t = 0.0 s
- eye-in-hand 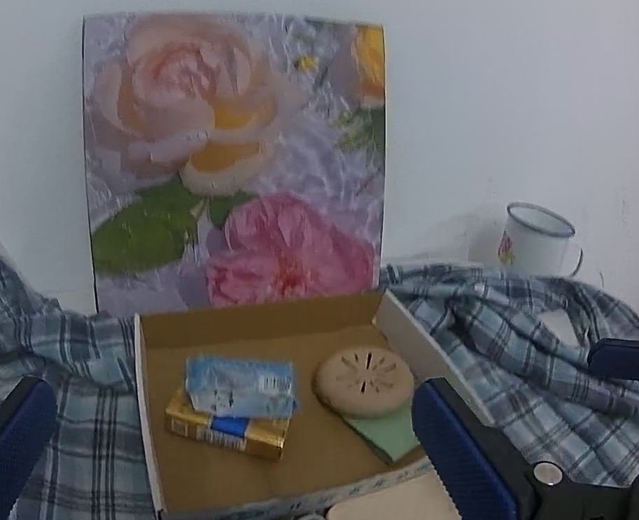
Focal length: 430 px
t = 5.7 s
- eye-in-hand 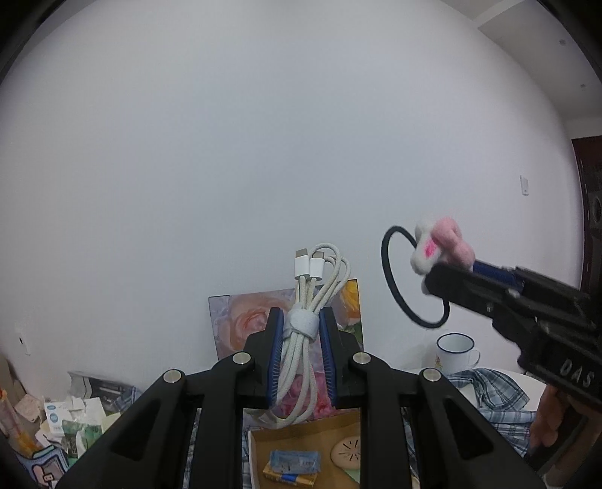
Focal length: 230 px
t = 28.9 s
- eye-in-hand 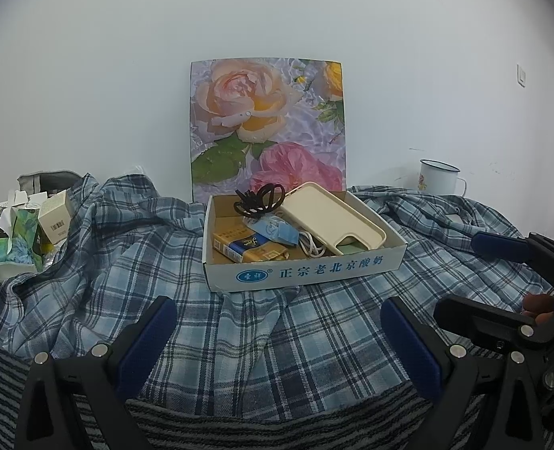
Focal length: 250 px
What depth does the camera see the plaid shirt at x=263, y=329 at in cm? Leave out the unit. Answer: 19
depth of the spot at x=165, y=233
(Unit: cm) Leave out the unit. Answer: 33
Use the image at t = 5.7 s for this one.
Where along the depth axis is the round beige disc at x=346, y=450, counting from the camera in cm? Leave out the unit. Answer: 29
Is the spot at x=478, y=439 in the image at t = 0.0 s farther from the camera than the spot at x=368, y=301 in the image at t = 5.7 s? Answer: no
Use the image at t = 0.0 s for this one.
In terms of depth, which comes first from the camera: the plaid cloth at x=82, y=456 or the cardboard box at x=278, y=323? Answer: plaid cloth
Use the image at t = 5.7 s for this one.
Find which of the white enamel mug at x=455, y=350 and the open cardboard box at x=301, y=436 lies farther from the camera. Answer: white enamel mug
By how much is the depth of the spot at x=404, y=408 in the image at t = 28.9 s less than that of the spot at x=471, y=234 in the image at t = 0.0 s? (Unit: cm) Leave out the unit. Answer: 51
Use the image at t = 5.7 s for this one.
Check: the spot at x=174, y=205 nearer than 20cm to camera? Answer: no
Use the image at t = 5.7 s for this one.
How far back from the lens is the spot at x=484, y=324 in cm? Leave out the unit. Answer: 60
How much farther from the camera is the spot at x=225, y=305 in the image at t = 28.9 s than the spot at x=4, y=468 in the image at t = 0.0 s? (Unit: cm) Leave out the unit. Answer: 15
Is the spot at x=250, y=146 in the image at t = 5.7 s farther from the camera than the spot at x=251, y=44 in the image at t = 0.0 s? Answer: yes
